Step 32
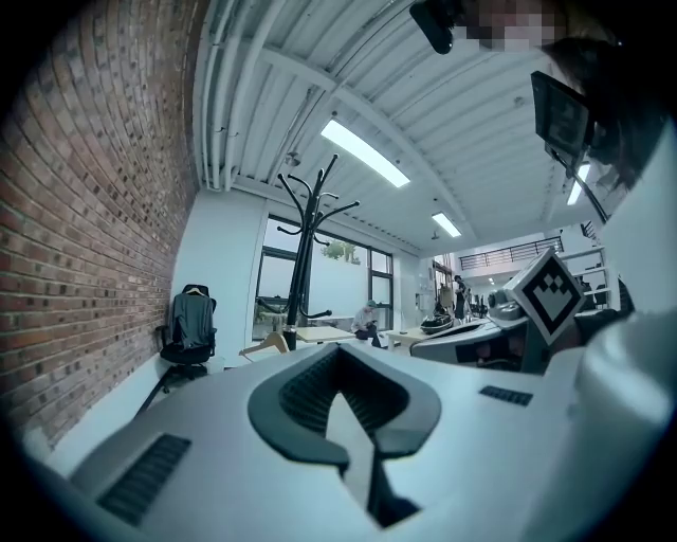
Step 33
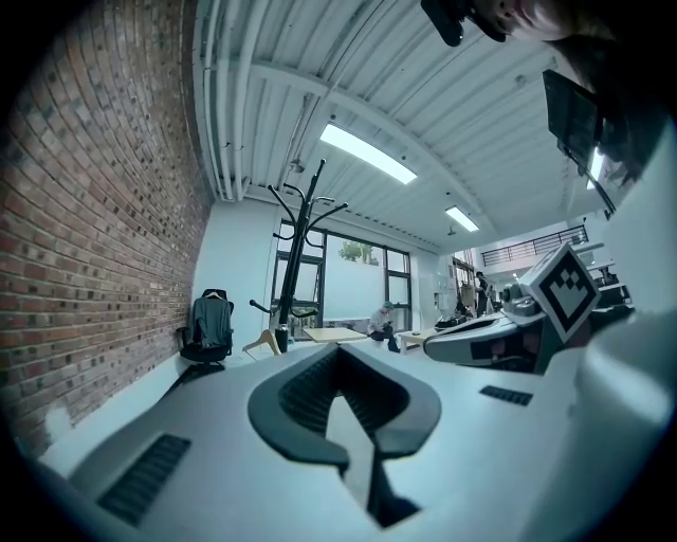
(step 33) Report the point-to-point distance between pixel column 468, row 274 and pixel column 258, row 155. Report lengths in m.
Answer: Close to 6.04 m.
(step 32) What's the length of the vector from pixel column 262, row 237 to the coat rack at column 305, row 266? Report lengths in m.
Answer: About 2.12 m apart.
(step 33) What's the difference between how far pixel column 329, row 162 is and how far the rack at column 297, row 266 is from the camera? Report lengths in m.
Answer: 1.34 m more distance.
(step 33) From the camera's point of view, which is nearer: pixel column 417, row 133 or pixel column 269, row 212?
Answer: Pixel column 417, row 133 is closest.
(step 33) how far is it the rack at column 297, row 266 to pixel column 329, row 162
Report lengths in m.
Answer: Looks like 2.00 m.
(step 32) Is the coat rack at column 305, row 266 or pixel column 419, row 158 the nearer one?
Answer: Looks like the coat rack at column 305, row 266.
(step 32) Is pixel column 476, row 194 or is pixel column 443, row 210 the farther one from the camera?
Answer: Pixel column 443, row 210 is more distant.
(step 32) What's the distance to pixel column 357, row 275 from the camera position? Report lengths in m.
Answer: I'd say 3.77 m.
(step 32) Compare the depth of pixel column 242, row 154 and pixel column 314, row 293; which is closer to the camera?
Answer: Closer: pixel column 242, row 154
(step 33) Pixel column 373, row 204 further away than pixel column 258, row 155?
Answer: yes
